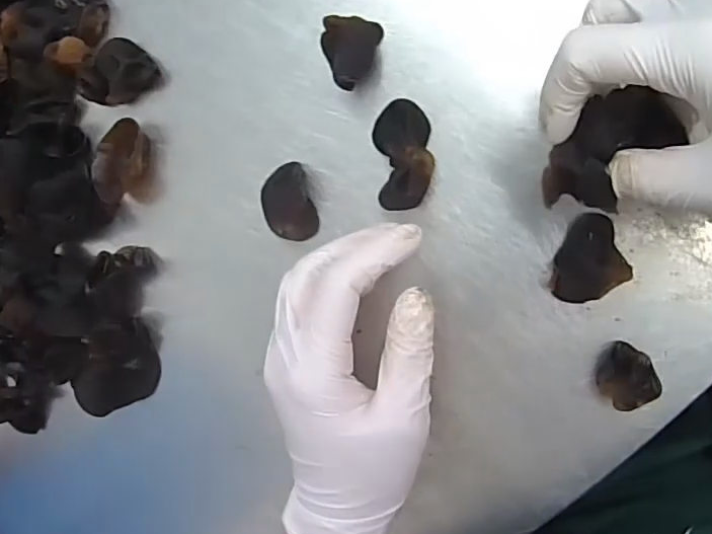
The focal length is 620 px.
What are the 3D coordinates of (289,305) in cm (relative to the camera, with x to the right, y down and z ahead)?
(-2.7, 1.6, 25.5)

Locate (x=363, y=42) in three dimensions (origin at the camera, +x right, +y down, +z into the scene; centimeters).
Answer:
(0.4, -10.6, 28.0)

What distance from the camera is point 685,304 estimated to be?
26.7 cm

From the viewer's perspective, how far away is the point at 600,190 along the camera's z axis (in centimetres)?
20.8

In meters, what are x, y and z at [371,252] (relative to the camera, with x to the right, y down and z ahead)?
(0.006, -0.006, 0.247)

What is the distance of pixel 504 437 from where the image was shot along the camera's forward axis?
0.975ft

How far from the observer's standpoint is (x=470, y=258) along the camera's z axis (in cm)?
29.0

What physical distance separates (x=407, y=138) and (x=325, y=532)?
0.597ft

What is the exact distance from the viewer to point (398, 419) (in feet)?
0.783

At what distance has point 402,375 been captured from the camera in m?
0.241

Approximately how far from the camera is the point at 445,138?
0.285m

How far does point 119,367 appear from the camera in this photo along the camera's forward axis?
31.4 cm

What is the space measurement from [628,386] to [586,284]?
0.168ft

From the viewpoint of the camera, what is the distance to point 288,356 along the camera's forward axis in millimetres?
246
